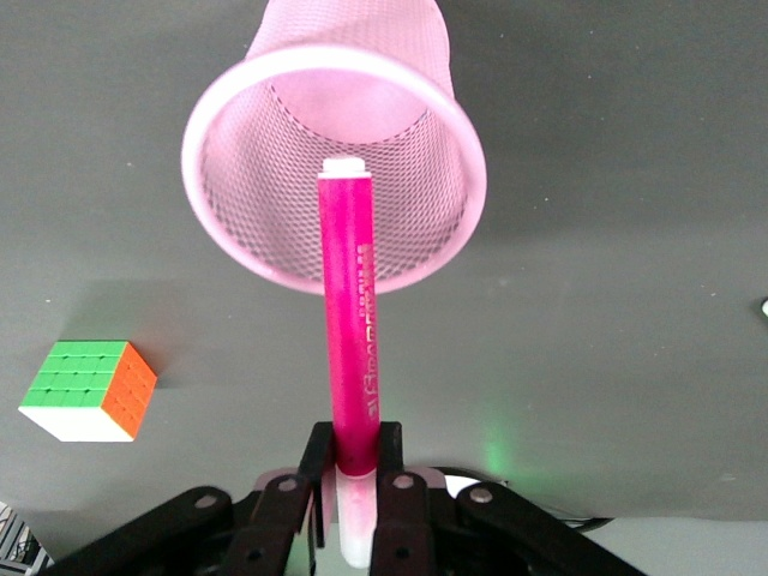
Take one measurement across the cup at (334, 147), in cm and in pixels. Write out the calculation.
Real size ≈ 8.1 cm
Edge pixels: (183, 147), (480, 147)
Size in the image = 480 - 183 = 297 px
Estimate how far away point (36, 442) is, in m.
0.525
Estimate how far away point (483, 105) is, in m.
0.217
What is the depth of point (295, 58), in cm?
10.7
